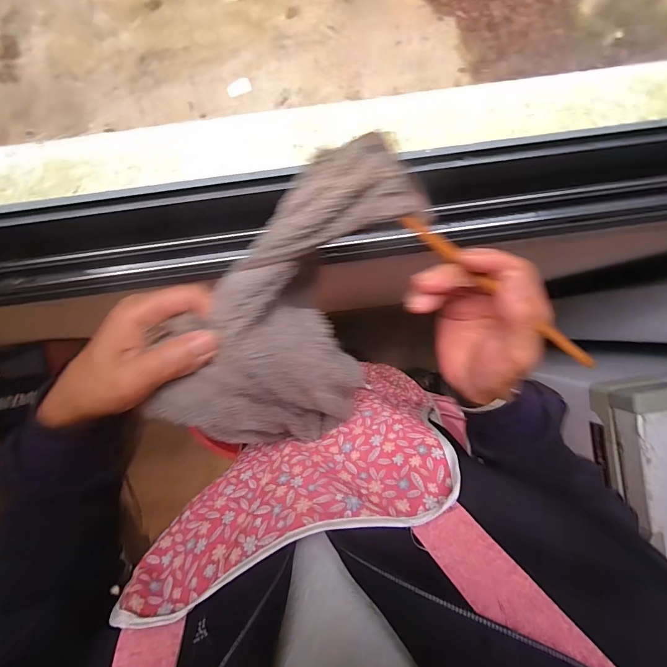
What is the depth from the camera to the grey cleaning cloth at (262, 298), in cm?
25.9
